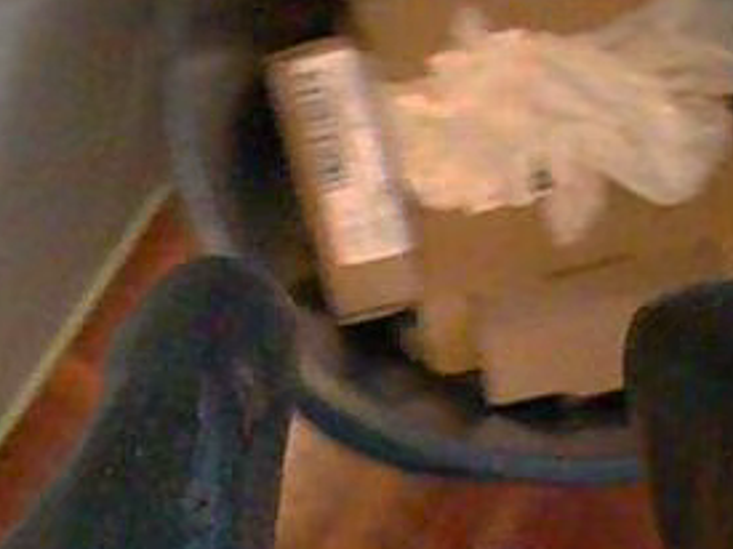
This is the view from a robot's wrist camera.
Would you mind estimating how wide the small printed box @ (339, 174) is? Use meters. roughly 0.044 m
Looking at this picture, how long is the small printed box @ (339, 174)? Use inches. Roughly 4.9 in at its longest.
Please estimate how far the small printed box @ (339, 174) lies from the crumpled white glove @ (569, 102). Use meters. 0.106 m or so.
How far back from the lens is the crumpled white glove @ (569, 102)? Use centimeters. Its depth is about 47.5 cm.
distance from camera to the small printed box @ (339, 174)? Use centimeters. Its depth is about 47.0 cm.
